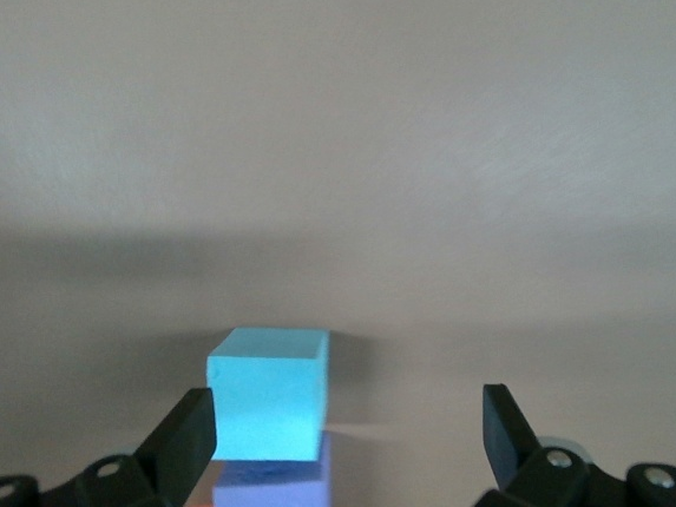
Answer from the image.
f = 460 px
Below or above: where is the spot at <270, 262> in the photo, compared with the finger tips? The spot at <270, 262> appears above the finger tips in the photo.
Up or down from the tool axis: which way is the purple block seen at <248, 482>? The gripper should go down.
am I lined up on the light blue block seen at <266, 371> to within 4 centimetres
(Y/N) N
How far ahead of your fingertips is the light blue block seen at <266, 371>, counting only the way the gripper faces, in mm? Estimated 79 millimetres.
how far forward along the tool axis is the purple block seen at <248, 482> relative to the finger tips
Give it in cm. 8.1 centimetres or so.
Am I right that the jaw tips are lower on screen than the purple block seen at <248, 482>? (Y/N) N.
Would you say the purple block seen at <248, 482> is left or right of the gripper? Left.
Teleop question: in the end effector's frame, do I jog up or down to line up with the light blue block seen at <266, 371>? Move down.
